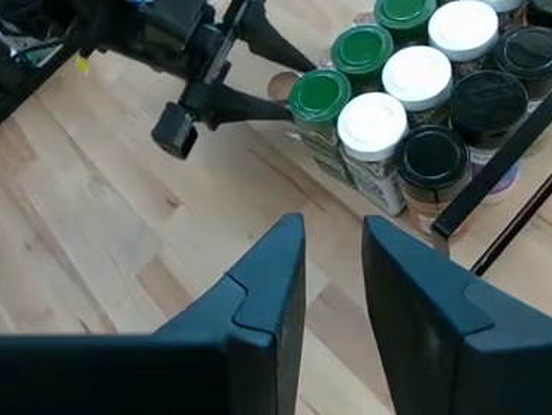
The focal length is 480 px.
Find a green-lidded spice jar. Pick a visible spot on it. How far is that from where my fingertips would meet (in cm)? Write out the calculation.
Where the fingertips would meet: pixel (336, 234), depth ≈ 10.9 cm
Green-lidded spice jar: pixel (405, 6), depth ≈ 34.9 cm
Forward = object depth - fingertip depth = 34.9 - 10.9 = 24.0 cm
Right of the fingertips ≈ 7.3 cm
Down from the fingertips ≈ -12.4 cm
Total distance = √(forward² + right² + down²) = √(24.0² + 7.3² + (-12.4)²) = 28.0 cm
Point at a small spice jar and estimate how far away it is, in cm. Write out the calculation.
Position in the image: (418, 72)
Edge pixels: (384, 87), (451, 87)
Apparent size = 451 - 384 = 67 px
Actual size ≈ 4.3 cm
Depth = focal length · actual size / apparent size = 480 · 4.3 / 67 = 30.8 cm
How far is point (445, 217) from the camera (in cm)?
23.8
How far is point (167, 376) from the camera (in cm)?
3.5
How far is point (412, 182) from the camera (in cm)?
29.0
